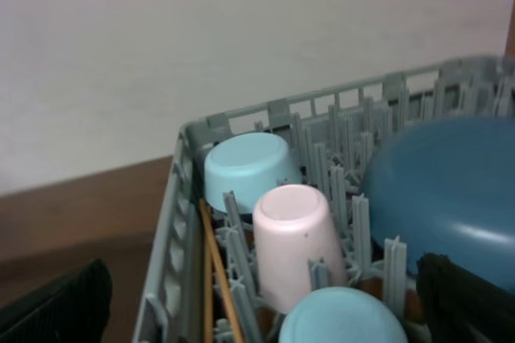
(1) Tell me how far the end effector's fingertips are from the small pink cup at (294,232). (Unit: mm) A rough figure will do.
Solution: 119
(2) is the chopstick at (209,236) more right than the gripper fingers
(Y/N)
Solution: N
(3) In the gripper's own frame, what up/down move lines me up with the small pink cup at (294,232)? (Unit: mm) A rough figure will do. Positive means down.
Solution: 55
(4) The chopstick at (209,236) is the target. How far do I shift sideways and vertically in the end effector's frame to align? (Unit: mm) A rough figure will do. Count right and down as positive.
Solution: (-53, 136)
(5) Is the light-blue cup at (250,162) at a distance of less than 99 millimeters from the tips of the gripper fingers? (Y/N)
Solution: N
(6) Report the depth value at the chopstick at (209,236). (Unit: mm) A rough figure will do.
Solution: 339
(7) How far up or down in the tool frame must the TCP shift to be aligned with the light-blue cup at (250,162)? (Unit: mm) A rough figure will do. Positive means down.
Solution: 59
